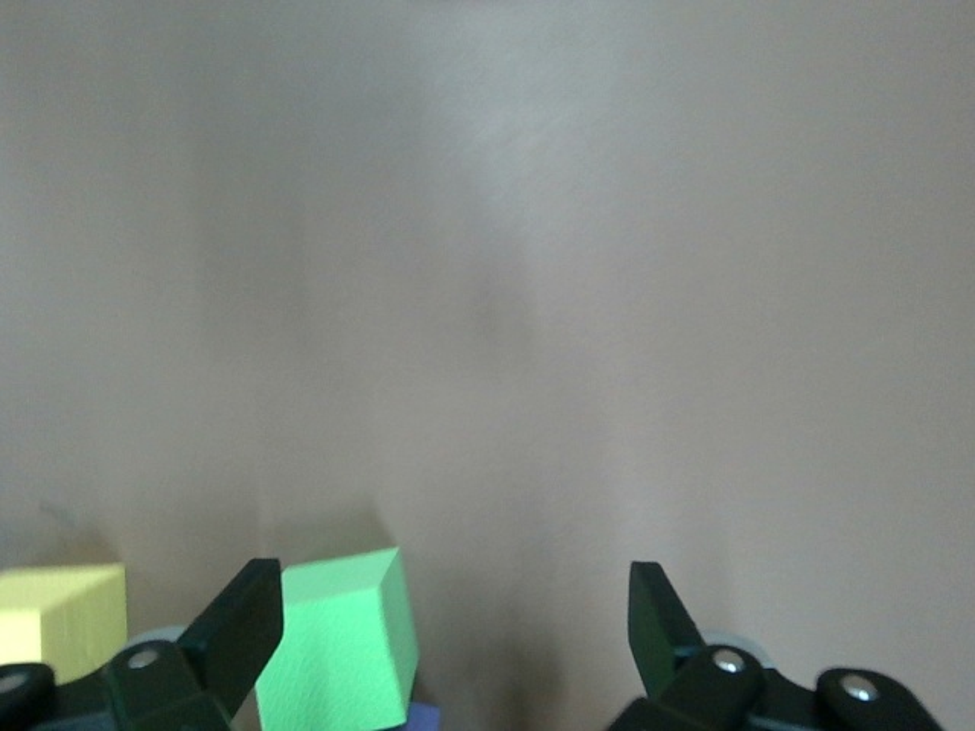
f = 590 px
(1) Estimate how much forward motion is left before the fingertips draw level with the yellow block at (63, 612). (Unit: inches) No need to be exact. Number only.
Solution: 4
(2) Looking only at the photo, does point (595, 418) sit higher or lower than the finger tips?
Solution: higher
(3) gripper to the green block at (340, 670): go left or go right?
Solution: left
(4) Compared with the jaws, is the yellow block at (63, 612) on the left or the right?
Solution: left
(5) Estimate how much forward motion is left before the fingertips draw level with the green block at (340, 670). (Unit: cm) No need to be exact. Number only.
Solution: 7
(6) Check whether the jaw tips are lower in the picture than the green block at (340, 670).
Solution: no
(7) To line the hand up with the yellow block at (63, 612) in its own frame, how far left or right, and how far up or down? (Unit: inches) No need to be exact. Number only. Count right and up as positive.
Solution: -7, -2
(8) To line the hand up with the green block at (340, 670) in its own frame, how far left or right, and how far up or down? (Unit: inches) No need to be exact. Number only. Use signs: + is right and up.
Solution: -2, -3
